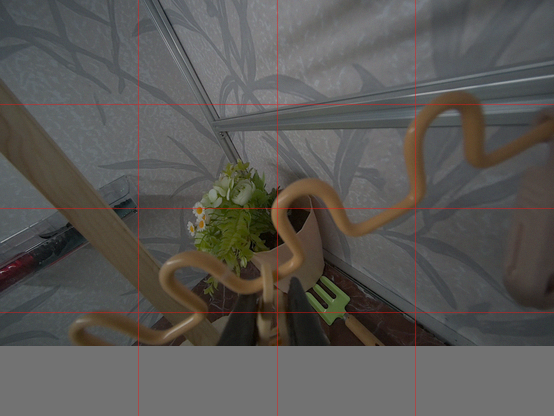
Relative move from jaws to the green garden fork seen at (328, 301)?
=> right: 12.8 centimetres, then down: 34.5 centimetres, then forward: 21.1 centimetres
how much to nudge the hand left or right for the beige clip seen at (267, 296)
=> left: 0.2 centimetres
